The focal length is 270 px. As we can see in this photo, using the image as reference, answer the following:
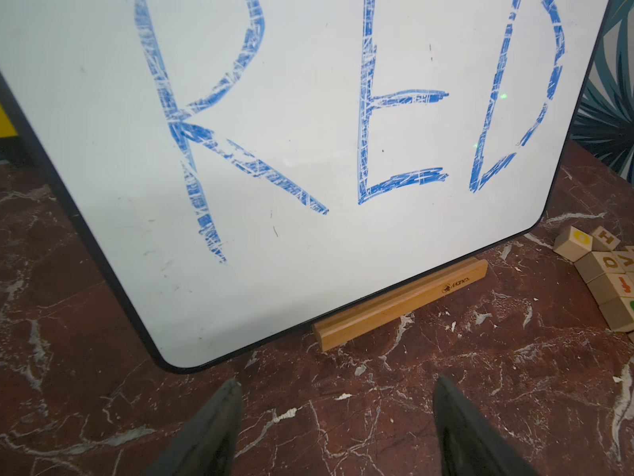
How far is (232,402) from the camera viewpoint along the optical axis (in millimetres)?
90

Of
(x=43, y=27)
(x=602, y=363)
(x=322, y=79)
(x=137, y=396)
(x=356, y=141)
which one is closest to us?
(x=43, y=27)

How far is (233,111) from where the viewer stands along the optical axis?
150 millimetres

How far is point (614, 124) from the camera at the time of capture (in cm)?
50.3

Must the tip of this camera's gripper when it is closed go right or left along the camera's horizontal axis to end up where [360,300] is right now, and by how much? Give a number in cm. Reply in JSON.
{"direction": "right", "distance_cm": 3.4}

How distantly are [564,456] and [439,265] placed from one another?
193mm

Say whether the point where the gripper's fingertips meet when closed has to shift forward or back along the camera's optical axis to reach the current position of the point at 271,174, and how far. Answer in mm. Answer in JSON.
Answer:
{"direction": "forward", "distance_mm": 76}

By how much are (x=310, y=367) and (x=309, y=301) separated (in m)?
0.08

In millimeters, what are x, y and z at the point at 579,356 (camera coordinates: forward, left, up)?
(278, -297, -125)

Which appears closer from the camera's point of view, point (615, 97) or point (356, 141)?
point (356, 141)

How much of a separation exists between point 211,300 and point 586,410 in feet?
1.22

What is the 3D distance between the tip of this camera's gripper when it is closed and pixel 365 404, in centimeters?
18.3

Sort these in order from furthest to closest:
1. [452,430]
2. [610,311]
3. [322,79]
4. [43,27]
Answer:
[610,311] > [322,79] > [43,27] > [452,430]

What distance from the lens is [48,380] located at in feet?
0.82

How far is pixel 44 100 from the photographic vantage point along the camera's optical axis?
124 mm

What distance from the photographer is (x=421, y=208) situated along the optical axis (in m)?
0.23

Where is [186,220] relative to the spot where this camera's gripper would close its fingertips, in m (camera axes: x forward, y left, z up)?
(0.069, 0.084, 0.060)

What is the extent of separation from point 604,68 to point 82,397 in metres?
0.94

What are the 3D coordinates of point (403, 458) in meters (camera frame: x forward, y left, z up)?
(0.225, -0.075, -0.178)

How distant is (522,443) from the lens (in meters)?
0.23

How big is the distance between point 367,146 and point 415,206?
7.2 cm

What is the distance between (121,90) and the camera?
0.13 m

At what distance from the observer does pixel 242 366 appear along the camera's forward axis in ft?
0.85

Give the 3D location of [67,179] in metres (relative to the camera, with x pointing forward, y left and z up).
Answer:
(0.137, 0.119, 0.026)

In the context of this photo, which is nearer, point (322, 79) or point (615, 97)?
point (322, 79)

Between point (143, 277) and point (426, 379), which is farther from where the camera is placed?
point (426, 379)

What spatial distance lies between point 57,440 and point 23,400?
0.05 meters
